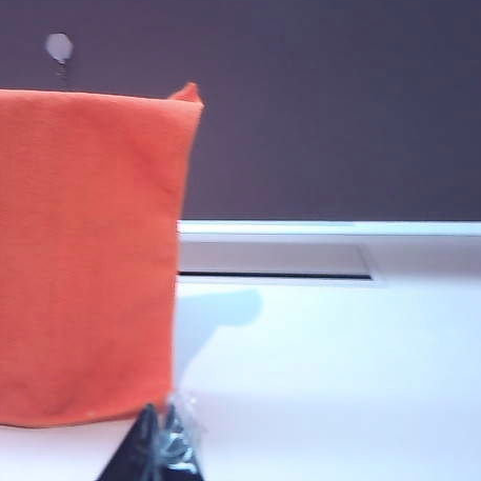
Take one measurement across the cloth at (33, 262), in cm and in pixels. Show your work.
Real size: about 23.7 cm
Edges: (33, 92), (33, 425)
Apparent size = 425 - 92 = 333 px
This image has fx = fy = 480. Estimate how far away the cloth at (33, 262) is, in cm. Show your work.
Distance from the camera = focal length * real size / apparent size = 480 * 23.7 / 333 = 34.2 cm
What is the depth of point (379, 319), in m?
0.464
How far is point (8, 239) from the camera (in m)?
0.343
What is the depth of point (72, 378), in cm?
35.0
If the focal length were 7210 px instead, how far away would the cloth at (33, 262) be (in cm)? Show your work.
Distance from the camera = focal length * real size / apparent size = 7210 * 23.7 / 333 = 513.1 cm
